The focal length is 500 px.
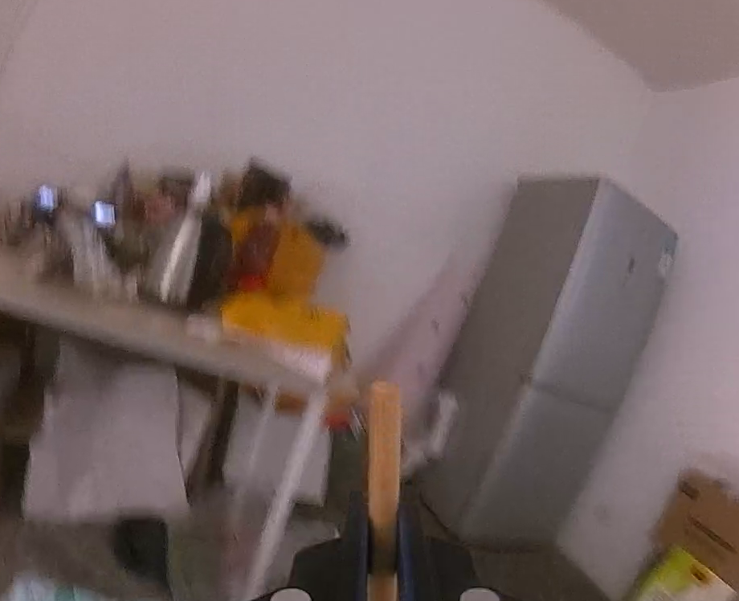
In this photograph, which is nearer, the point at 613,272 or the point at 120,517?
the point at 120,517

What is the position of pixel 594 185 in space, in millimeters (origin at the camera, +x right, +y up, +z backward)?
(896, 496, -1821)

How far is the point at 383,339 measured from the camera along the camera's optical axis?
233.1 cm

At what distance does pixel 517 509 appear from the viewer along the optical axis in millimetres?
1939

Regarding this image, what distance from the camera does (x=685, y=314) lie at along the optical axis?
1904 millimetres

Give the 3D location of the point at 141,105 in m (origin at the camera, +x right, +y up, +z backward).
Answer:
(-0.957, 0.873, -1.851)

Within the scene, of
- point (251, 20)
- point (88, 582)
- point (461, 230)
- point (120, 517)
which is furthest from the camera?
point (461, 230)

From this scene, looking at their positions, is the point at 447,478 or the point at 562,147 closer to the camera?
the point at 447,478

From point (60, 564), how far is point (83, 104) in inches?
71.00

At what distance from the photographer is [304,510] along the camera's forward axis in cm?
168.5

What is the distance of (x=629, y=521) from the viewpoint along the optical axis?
5.886 ft

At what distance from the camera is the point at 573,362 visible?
1875mm

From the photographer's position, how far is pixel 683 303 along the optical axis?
193.4cm

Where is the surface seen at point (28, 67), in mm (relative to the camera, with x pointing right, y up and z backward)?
(-1516, 1148, -1672)

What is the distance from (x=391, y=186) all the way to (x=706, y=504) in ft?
5.936

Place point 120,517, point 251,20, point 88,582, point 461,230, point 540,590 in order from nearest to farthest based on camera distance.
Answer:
point 88,582, point 120,517, point 540,590, point 251,20, point 461,230

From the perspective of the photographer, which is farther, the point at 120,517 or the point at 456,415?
the point at 456,415

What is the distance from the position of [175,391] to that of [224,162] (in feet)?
3.436

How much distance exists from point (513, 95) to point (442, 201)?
70.2 cm

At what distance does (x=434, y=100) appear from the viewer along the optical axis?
2190 mm

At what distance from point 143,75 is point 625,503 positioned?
2818 millimetres

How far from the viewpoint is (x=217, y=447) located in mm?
1560

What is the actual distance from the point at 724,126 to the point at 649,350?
4.207ft
